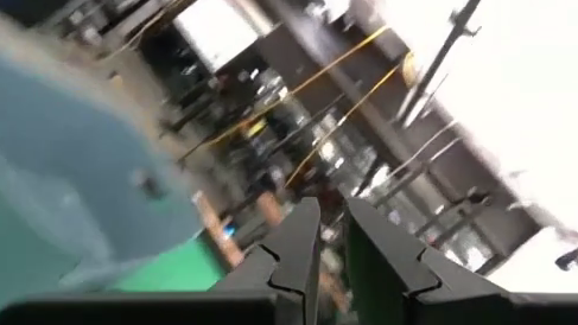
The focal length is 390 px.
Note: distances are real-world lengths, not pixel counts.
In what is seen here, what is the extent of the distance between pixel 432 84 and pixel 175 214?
129.25 inches

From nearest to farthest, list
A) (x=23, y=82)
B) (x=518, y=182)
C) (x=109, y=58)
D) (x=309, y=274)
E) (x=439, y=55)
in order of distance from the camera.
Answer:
1. (x=309, y=274)
2. (x=23, y=82)
3. (x=439, y=55)
4. (x=109, y=58)
5. (x=518, y=182)

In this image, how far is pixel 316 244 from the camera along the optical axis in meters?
0.08

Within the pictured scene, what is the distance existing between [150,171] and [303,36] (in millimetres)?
4990

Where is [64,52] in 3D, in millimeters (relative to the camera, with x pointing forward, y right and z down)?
(3239, -1902, -932)

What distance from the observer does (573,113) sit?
3.08 metres

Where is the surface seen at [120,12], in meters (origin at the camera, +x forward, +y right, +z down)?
(4.304, -1.907, -1.701)

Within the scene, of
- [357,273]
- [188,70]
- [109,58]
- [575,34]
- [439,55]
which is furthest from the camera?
[188,70]

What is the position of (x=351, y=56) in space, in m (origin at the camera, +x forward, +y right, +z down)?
(5.129, 0.852, -1.435)

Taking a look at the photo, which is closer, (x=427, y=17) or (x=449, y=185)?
(x=427, y=17)

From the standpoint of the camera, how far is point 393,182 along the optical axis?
16.433 feet

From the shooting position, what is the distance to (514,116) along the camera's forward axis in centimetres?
374.7

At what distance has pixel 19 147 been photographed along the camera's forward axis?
0.39m

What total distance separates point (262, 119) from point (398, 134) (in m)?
1.78

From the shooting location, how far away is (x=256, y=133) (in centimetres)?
469.6

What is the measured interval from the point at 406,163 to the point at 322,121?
1.23m

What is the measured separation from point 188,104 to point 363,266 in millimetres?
5579

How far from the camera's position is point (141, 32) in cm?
522.8

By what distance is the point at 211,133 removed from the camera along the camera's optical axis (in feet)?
16.75

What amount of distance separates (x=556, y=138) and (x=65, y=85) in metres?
4.14

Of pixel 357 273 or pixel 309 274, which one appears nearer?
pixel 309 274

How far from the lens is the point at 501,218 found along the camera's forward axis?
5125 millimetres
